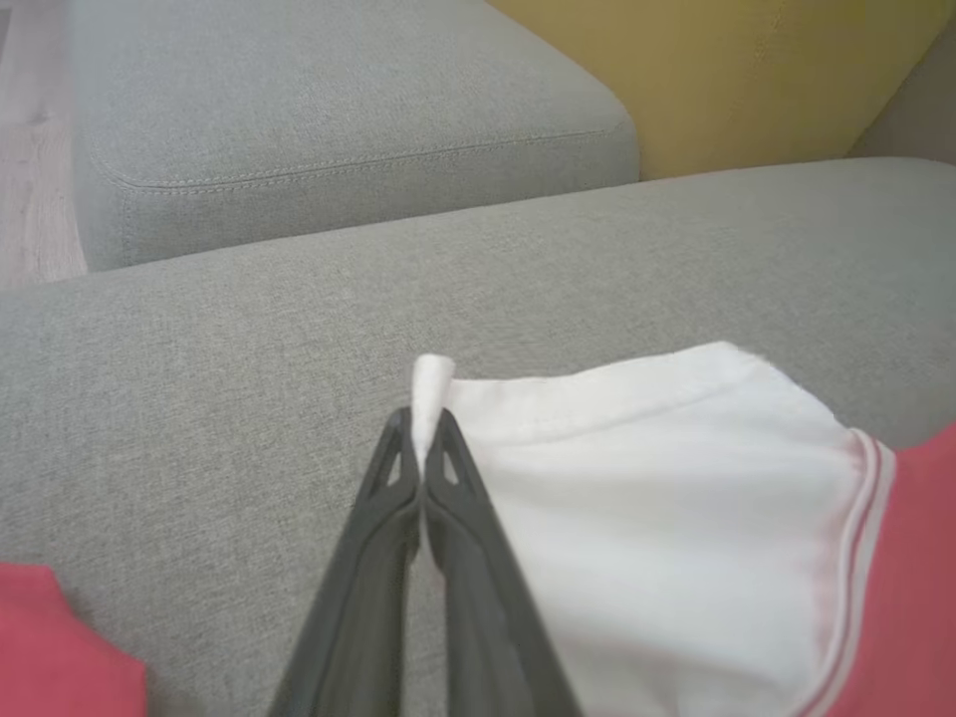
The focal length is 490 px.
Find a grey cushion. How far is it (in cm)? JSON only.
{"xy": [284, 118], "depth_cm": 39.0}
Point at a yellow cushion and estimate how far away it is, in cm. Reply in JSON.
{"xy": [753, 81], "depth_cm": 47.0}
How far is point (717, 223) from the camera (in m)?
0.307
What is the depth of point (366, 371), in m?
0.201
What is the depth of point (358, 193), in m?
0.402
